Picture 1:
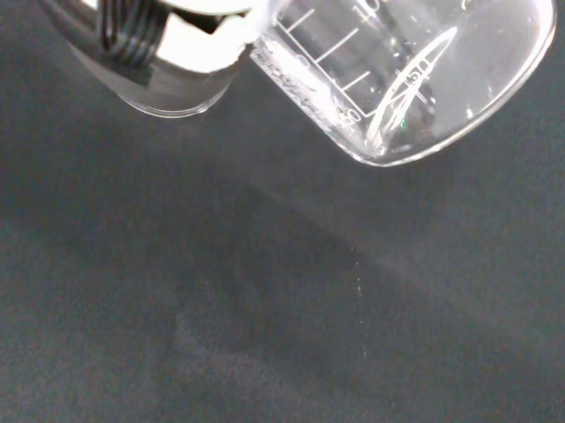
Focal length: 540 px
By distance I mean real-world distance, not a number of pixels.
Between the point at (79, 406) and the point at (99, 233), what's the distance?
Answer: 0.073 metres or so.
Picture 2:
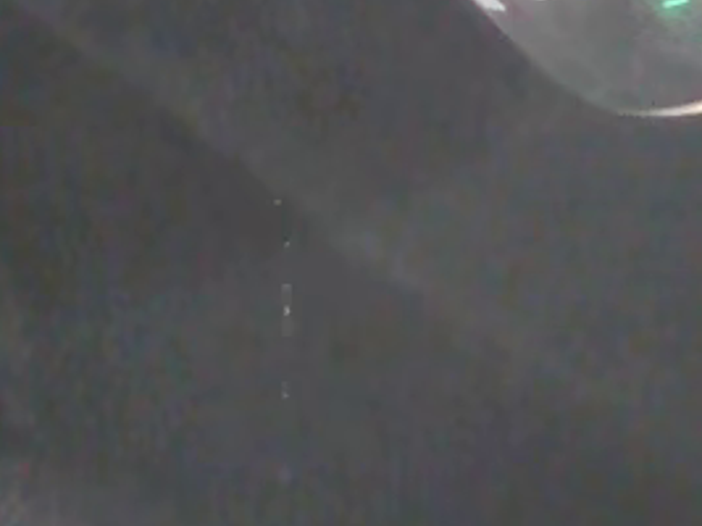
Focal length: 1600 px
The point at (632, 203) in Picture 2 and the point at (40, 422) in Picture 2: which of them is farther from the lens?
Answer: My answer is the point at (632, 203) in Picture 2.
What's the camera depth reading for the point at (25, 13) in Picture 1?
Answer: About 0.252 metres from the camera.
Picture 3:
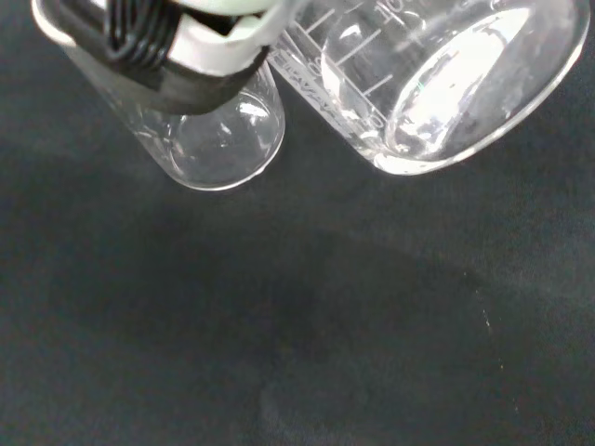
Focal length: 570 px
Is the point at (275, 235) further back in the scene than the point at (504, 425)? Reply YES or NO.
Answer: YES.
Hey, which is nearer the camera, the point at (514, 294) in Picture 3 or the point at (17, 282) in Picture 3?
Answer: That's the point at (514, 294) in Picture 3.
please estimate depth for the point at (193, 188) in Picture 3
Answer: The point at (193, 188) in Picture 3 sits about 0.260 metres away.
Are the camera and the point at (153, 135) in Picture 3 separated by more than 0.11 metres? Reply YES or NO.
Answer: YES.
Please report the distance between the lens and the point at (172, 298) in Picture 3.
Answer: 0.238 metres from the camera.
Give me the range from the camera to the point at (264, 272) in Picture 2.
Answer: It's roughly 0.297 metres from the lens.
